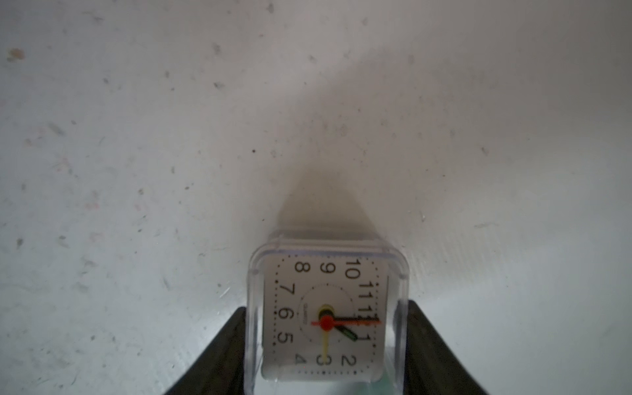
Tell me if the spot at (263, 198) is beyond 0.2 m from the camera. Return JSON.

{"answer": false}

What is the true 3D distance from the spot at (385, 144) to the spot at (111, 359)? In metres, please. Return JSON.

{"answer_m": 0.180}

Determine whether the spot at (558, 109) is positioned farther from the camera than the spot at (216, 345). Return JSON.

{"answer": true}

